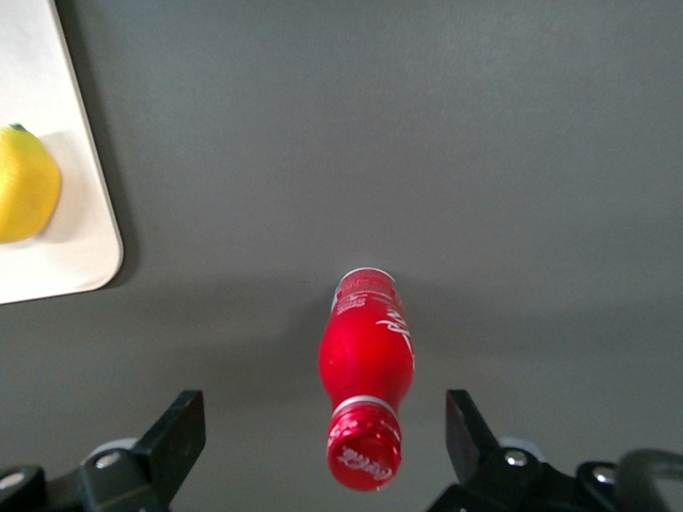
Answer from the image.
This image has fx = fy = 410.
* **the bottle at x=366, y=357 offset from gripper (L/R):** Right 2 cm
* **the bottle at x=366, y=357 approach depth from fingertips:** 2 cm
